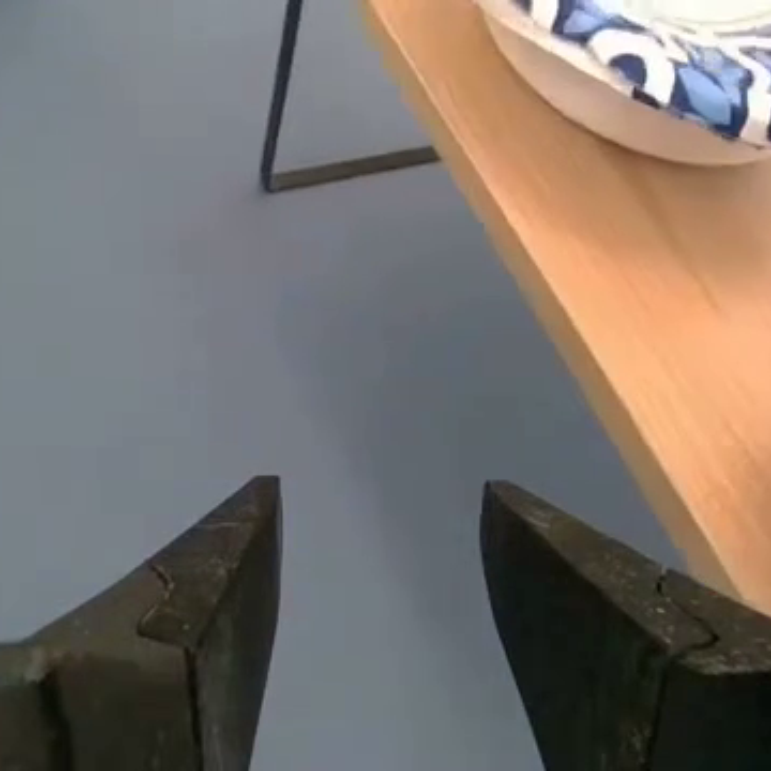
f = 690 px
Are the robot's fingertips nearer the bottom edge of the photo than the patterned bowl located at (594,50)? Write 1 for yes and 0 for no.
1
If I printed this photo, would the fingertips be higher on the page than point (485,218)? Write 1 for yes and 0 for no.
0
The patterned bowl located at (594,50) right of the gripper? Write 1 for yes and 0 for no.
1
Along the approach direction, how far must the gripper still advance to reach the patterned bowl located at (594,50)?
0.105 m
